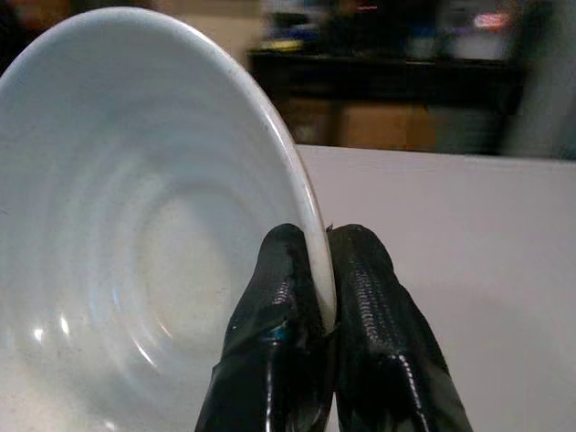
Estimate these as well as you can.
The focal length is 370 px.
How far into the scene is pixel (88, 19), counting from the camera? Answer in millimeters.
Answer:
It's roughly 97 mm from the lens.
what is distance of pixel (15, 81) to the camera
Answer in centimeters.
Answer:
Around 11.8 cm.
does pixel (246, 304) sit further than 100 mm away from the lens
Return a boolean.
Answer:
False
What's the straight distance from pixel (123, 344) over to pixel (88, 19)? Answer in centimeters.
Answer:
I'd say 11.6 cm.
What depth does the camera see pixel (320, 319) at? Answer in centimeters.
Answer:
It's 6.7 cm away.
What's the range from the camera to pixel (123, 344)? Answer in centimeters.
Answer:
It's roughly 14.7 cm from the lens.
